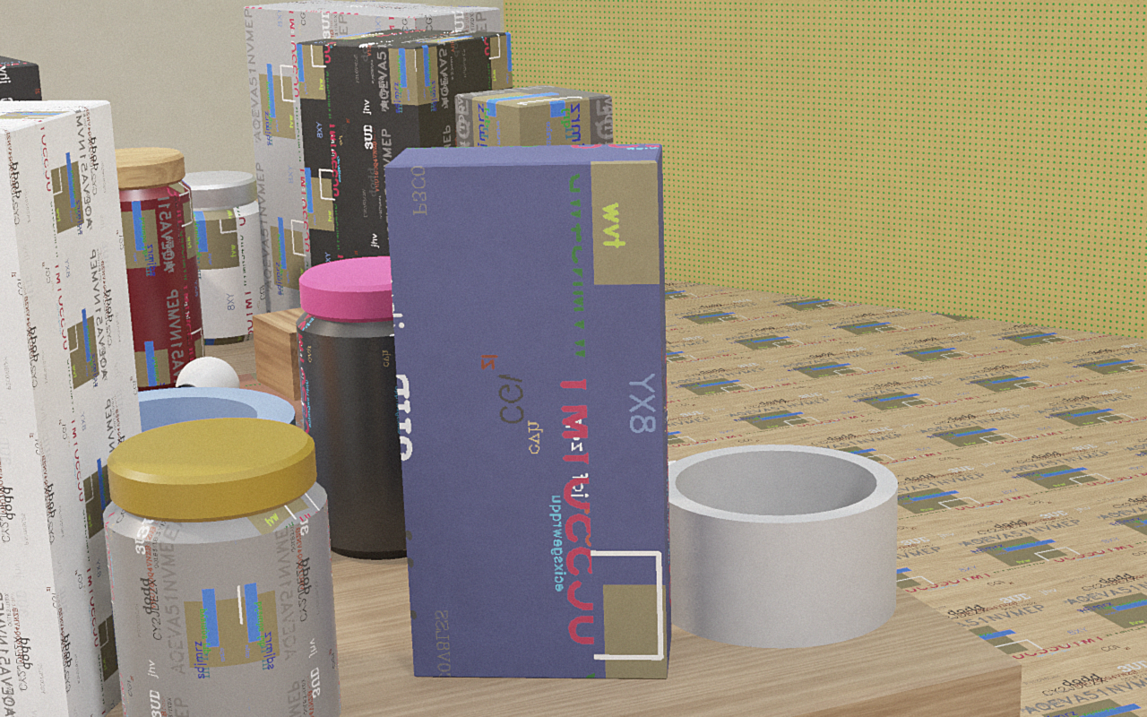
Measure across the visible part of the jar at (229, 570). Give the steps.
Actual span ≈ 6.9 cm
Endpoints: (109, 579), (331, 563)
Span in pixels = √((331 − 109)² + (579 − 563)²) = 223 px
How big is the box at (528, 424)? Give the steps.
Actual span ≈ 18.5 cm
Endpoints: (523, 146), (533, 678)
Span in pixels = √((533 − 523)² + (678 − 146)²) = 532 px
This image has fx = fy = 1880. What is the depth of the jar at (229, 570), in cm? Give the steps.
Distance from the camera = focal length × actual span ÷ span in pixels = 1880 × 6.9 ÷ 223 = 58.2 cm
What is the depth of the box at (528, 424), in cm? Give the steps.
Distance from the camera = focal length × actual span ÷ span in pixels = 1880 × 18.5 ÷ 532 = 65.4 cm
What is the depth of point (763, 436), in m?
3.40
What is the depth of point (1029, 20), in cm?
396.6
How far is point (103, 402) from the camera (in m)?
0.63
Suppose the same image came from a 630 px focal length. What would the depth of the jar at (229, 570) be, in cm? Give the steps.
Distance from the camera = focal length × actual span ÷ span in pixels = 630 × 6.9 ÷ 223 = 19.5 cm
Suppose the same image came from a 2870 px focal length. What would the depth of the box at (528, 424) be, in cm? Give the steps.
Distance from the camera = focal length × actual span ÷ span in pixels = 2870 × 18.5 ÷ 532 = 99.8 cm
